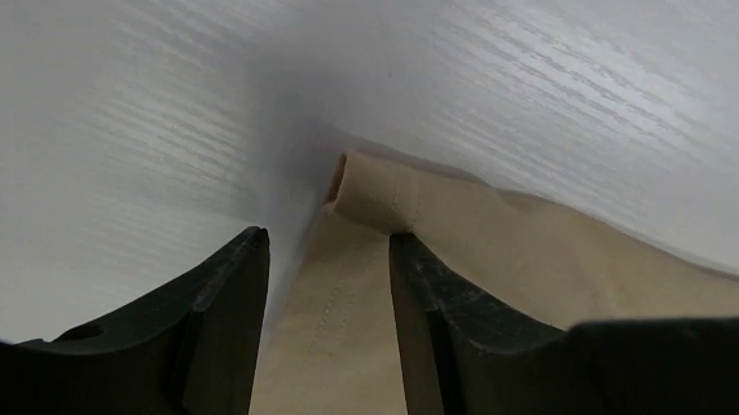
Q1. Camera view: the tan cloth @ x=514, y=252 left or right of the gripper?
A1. Right.

